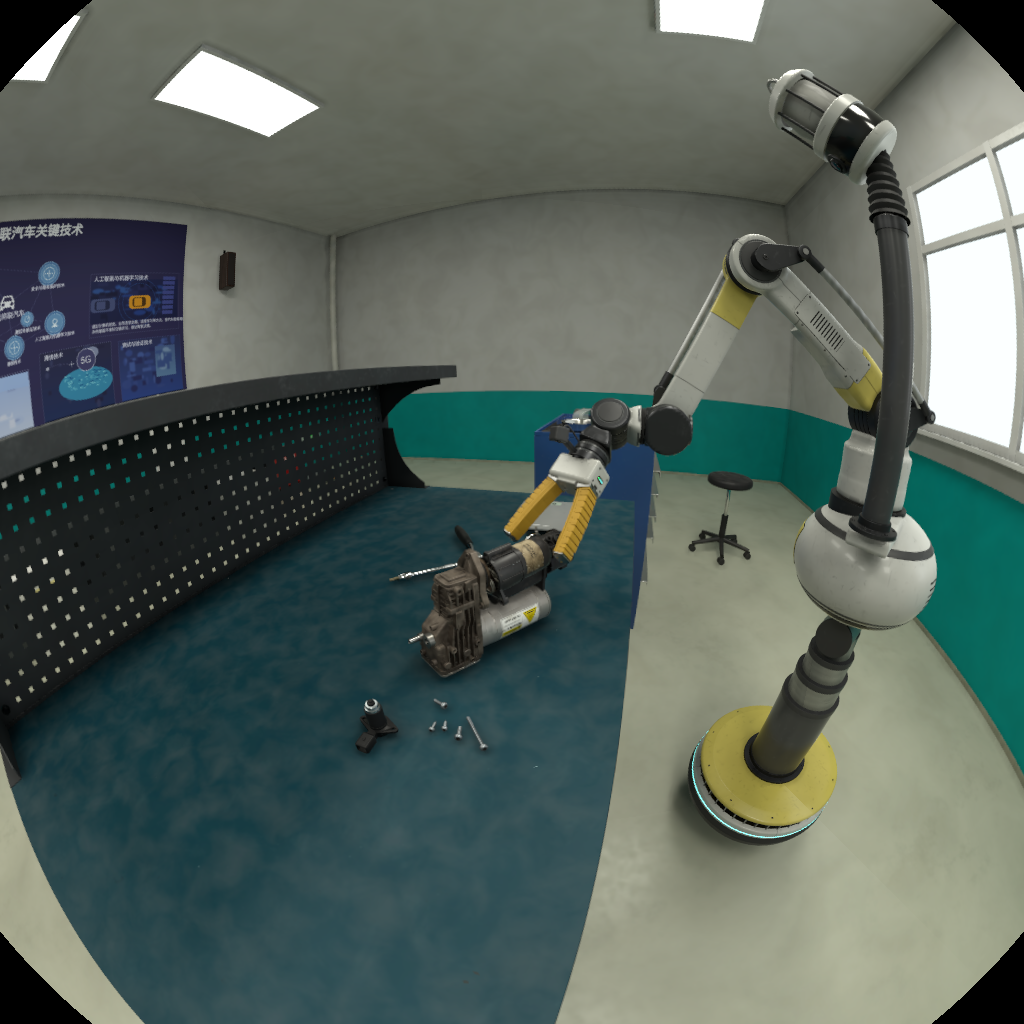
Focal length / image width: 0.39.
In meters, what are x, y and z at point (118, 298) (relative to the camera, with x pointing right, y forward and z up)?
(-3.711, 2.035, 2.013)

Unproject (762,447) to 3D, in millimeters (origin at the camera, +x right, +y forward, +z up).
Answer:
(3068, 4184, 790)

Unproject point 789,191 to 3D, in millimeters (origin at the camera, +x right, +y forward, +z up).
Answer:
(3108, 2647, 3590)

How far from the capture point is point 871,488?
0.425 metres

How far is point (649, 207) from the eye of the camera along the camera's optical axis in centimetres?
358.2

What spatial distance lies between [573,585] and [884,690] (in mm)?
1787

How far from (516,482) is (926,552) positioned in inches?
157.70

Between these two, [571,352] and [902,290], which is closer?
[902,290]

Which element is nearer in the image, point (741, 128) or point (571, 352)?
point (741, 128)

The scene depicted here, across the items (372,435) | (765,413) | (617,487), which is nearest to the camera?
(372,435)

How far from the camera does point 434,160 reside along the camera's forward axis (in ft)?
9.603

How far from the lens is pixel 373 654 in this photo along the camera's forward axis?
57.2cm

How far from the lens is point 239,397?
20.16 inches

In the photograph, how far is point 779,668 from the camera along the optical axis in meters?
1.456

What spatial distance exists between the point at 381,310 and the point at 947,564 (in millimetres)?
6522

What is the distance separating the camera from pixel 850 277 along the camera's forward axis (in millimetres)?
2120

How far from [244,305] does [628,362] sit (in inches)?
186.43

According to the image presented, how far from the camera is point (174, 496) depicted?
24.85 inches

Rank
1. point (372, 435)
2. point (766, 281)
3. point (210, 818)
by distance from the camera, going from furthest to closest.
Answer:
1. point (372, 435)
2. point (766, 281)
3. point (210, 818)

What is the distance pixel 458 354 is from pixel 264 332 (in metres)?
2.605

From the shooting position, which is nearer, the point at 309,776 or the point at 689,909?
the point at 309,776

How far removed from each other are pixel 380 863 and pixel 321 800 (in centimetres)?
10.4

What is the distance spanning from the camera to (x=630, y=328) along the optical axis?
4.209 metres
